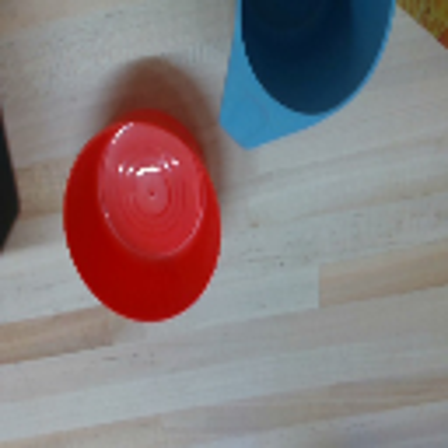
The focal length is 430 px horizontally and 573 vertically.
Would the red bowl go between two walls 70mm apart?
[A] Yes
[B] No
[B] No
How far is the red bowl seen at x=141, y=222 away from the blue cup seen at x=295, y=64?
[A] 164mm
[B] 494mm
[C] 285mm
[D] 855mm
[A] 164mm
